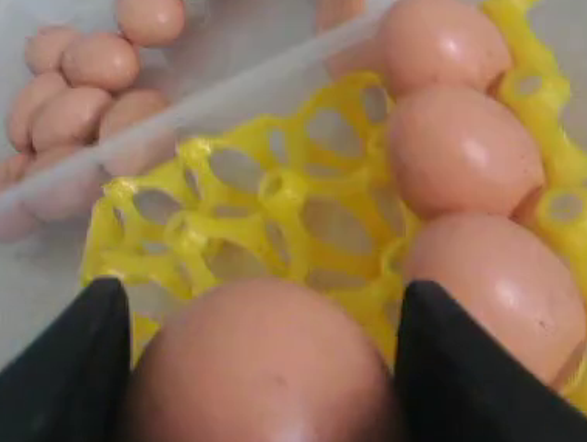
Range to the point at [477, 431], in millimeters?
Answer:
87
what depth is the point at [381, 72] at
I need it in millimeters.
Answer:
262
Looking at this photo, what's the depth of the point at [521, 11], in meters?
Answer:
0.265
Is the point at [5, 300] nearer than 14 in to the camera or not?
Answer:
No
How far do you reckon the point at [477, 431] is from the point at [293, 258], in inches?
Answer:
7.9
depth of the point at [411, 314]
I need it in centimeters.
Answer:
11.1
